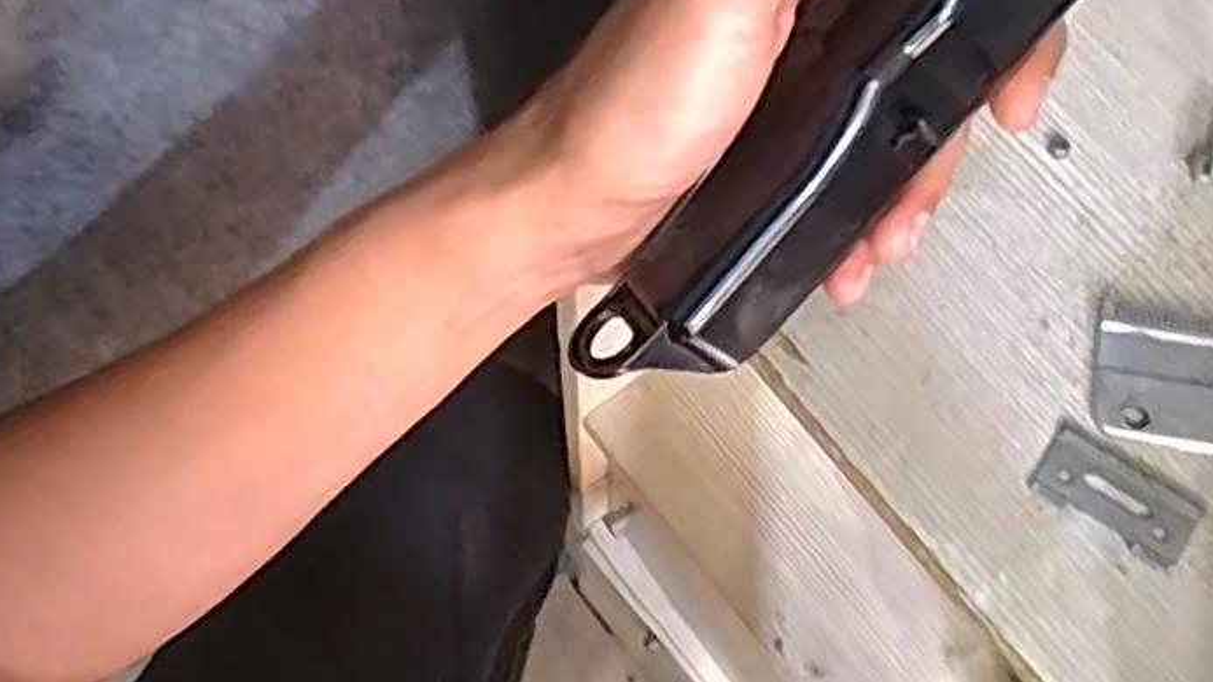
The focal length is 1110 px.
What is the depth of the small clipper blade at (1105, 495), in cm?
28.5
